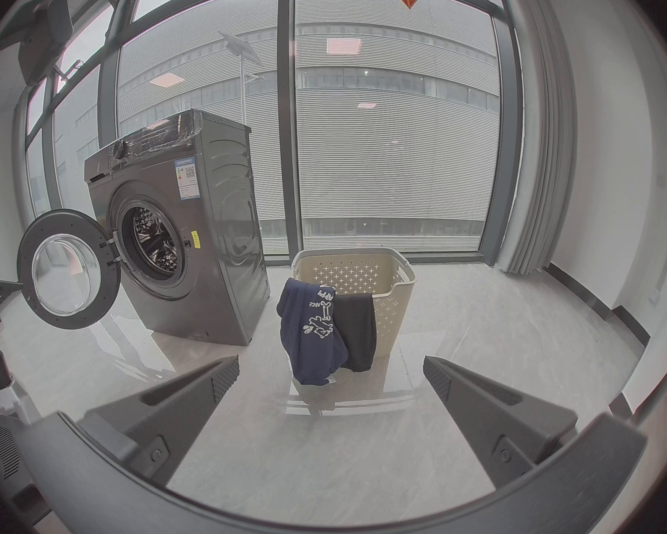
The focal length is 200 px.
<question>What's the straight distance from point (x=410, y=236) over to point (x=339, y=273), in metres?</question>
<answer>0.841 metres</answer>
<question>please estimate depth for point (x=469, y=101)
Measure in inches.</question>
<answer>35.8 inches</answer>
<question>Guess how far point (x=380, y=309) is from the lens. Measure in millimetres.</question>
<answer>588 millimetres</answer>
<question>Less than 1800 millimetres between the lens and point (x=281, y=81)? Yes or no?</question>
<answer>yes</answer>
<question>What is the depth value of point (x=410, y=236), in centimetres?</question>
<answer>138.9 centimetres</answer>
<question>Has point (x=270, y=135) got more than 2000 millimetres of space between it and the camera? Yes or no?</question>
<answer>no</answer>
